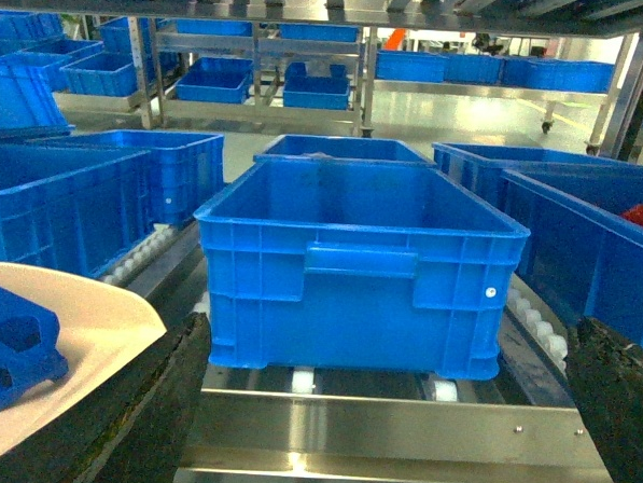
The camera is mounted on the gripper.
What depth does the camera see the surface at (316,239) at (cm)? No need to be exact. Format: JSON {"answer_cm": 40}
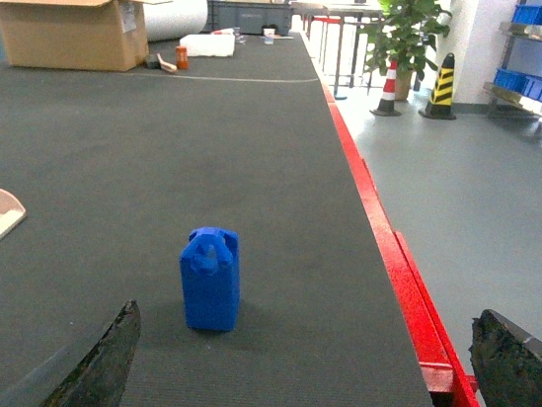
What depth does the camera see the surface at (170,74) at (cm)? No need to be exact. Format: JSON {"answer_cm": 144}
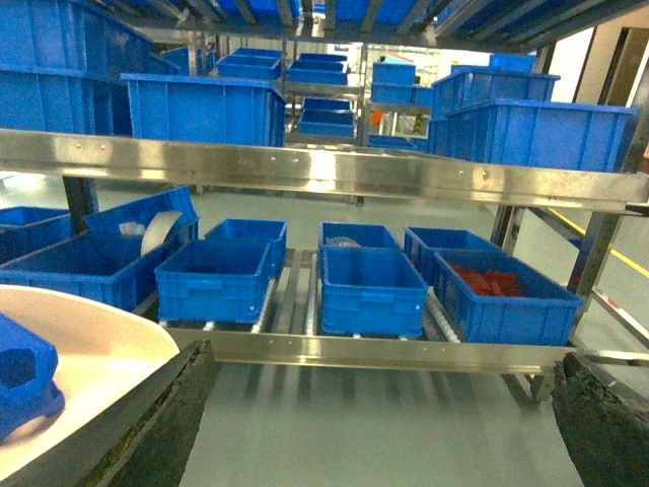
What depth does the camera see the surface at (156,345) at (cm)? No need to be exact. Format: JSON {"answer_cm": 29}
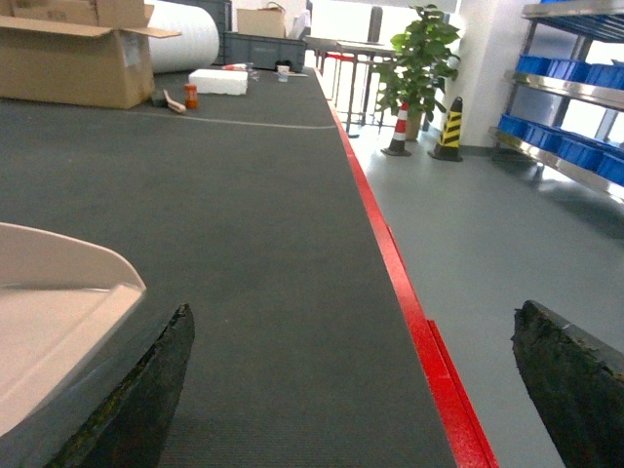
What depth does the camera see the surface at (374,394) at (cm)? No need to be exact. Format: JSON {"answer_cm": 38}
